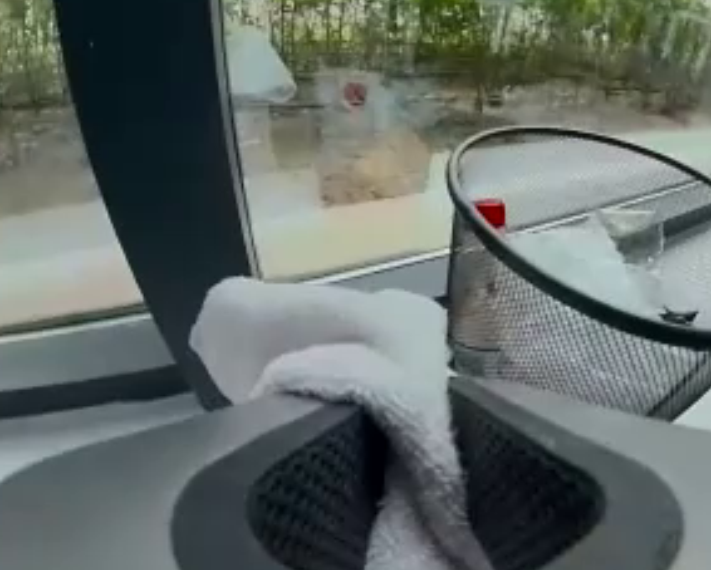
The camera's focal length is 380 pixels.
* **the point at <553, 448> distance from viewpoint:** 7.1 centimetres
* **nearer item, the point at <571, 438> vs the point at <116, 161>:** the point at <571, 438>
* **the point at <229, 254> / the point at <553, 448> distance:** 22.5 centimetres
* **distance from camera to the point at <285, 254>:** 42.2 centimetres
